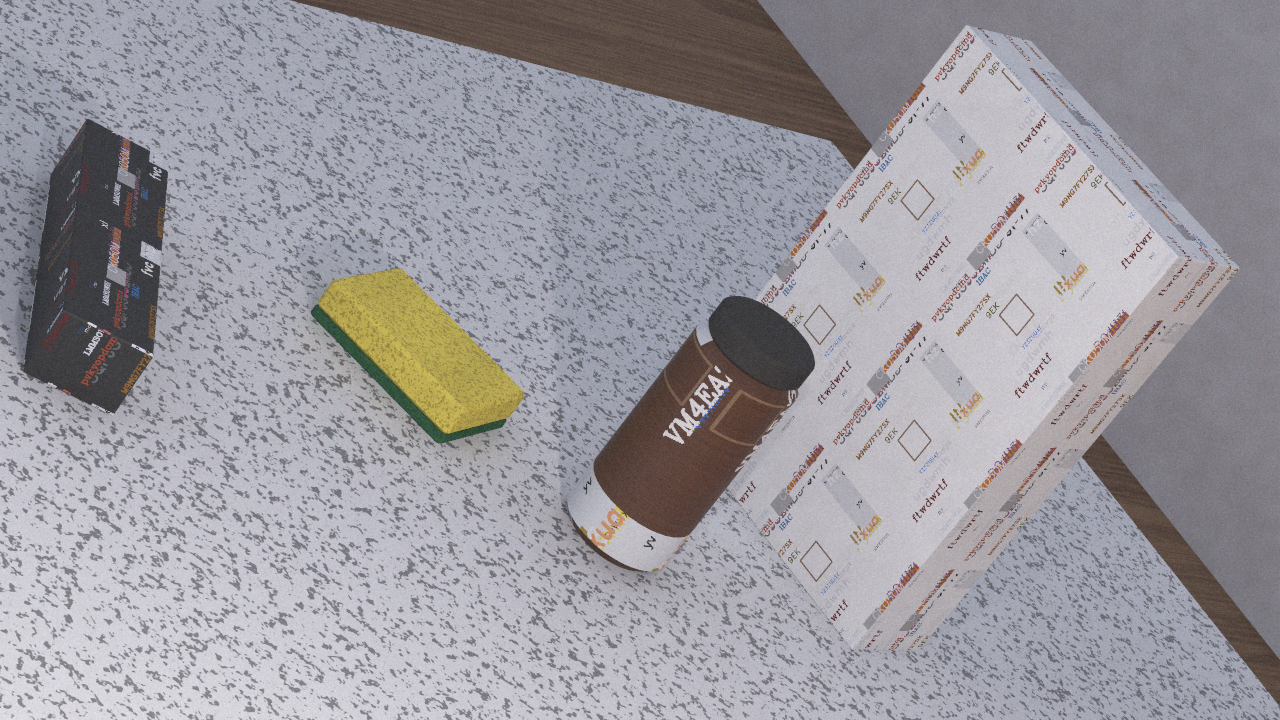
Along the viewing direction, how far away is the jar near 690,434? 1.72 metres
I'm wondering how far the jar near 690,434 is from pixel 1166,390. 2.83 metres
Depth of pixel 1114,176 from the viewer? 1.77 metres
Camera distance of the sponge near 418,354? 1.76 metres
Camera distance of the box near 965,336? 1.81 metres
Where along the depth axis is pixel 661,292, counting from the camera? 2.05 metres
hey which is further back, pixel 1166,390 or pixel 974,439 pixel 1166,390
